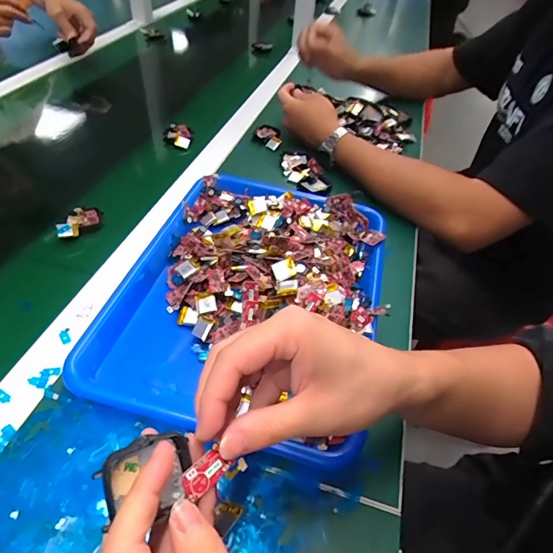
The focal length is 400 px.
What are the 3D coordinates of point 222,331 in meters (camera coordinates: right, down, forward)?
(-0.048, 0.049, 0.356)

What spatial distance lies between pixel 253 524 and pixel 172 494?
10.9 centimetres

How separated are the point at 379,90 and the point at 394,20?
919mm

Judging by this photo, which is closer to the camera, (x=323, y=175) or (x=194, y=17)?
(x=323, y=175)

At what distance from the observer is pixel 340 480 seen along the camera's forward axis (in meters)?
0.310

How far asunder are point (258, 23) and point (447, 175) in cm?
161.2

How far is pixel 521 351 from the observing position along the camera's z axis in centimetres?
35.0

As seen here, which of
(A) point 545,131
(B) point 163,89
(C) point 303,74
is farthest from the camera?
(B) point 163,89

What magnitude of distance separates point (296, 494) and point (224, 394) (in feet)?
0.461

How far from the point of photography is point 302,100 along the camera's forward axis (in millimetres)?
616

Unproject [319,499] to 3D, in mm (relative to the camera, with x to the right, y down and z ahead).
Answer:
(32, 168, 302)

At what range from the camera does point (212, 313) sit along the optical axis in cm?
38.2

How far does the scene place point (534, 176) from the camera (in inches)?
18.46

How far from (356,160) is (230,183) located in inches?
7.22

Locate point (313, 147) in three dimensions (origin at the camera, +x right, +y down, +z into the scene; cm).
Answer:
(5.7, -20.0, 61.9)

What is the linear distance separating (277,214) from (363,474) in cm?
30.2

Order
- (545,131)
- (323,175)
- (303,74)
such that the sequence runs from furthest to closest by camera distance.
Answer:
(303,74) > (323,175) > (545,131)

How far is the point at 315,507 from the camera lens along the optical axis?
29.8 cm

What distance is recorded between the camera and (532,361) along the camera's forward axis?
0.338 meters

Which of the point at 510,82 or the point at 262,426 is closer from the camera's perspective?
the point at 262,426

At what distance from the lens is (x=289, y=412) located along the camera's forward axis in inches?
8.66

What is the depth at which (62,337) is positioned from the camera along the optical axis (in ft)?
1.228

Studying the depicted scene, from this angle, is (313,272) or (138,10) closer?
(313,272)
